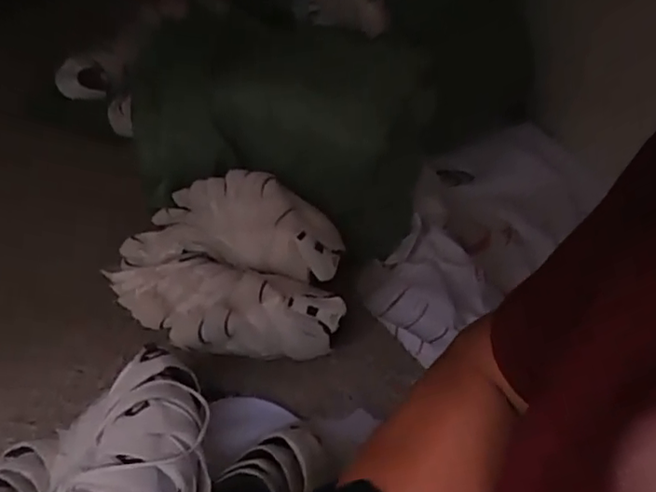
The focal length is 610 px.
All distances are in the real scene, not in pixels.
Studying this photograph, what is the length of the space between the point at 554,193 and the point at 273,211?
71.3 centimetres

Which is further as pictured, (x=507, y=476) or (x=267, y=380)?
(x=267, y=380)

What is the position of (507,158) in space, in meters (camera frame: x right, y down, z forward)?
(0.405, -0.197, 1.357)

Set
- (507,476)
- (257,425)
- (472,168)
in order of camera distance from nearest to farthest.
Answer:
(507,476) → (257,425) → (472,168)

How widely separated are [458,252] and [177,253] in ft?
1.65

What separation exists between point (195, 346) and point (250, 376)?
0.11m

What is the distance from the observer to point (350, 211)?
44.13 inches

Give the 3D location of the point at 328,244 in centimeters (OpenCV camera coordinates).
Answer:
(0.1, -0.2, 104.5)

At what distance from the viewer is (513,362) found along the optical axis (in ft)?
1.10

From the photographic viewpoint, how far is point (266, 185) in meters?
1.01

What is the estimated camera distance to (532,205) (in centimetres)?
136.8

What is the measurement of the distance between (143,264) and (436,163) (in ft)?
2.11

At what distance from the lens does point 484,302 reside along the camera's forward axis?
3.557 feet

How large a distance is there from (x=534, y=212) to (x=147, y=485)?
100.3 centimetres

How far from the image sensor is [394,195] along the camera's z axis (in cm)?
113.5

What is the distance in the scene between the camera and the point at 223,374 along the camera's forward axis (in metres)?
1.06

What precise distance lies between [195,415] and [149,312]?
0.32 meters

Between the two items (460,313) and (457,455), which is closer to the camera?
(457,455)

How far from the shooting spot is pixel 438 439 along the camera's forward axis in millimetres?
338

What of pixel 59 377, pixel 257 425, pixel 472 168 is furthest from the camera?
pixel 472 168

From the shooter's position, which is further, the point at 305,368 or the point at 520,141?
the point at 520,141

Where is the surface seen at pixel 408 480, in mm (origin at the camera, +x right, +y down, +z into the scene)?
(45, 130, 335)

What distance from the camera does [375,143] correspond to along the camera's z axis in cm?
100.5
